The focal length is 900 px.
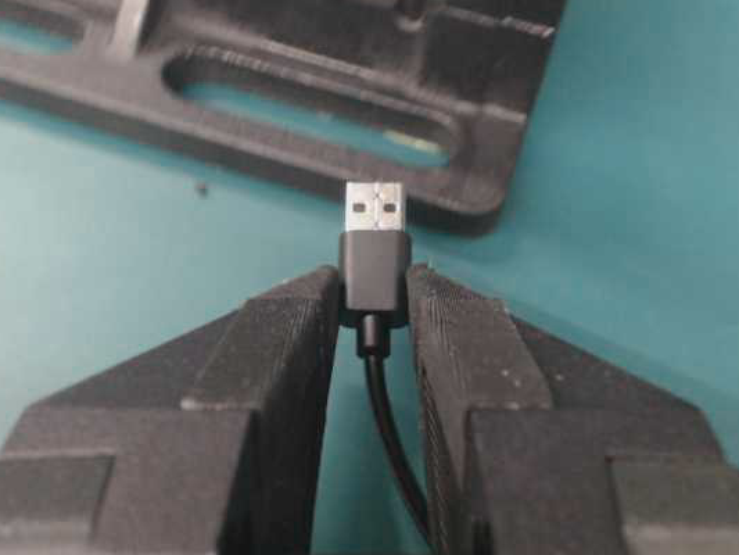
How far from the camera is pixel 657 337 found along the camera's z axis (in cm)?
19.6

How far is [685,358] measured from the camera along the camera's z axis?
0.635 feet

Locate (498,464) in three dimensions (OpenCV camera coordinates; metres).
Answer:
(0.012, 0.017, 0.081)

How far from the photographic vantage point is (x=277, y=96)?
22.6 centimetres

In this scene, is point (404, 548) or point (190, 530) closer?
point (190, 530)

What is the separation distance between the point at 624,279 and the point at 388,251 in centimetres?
6.6

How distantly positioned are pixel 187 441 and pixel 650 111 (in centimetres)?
19.2

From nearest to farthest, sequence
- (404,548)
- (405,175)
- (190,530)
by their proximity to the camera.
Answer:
(190,530)
(404,548)
(405,175)

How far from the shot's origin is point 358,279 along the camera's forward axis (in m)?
0.17

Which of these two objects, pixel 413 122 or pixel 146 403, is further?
pixel 413 122

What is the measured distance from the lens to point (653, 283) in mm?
206

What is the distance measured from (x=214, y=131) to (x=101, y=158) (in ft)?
0.09

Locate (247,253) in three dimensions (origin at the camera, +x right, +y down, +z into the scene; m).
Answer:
(-0.027, -0.005, 0.197)

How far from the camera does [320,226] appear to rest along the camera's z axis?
0.20m

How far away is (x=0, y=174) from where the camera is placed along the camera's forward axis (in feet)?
0.66

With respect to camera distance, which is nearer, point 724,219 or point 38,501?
point 38,501

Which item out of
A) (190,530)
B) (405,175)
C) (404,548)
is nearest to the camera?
(190,530)

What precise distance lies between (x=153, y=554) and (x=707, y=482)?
46 mm

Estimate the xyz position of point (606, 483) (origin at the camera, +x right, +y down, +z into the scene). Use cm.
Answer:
(2.0, 1.8, 7.7)

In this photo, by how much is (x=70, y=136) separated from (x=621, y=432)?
6.53 inches

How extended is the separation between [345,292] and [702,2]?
167 mm

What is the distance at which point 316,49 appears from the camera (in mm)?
220

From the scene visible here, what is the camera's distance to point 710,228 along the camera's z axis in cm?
21.9
